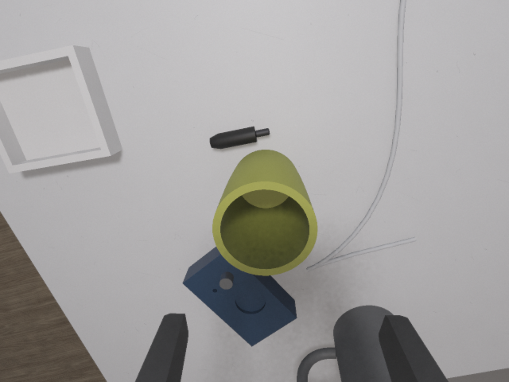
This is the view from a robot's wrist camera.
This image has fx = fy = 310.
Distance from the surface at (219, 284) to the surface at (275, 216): 74 millimetres
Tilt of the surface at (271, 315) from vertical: 90 degrees
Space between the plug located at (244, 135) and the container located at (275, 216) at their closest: 8 millimetres
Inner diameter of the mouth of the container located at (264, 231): 51 millimetres
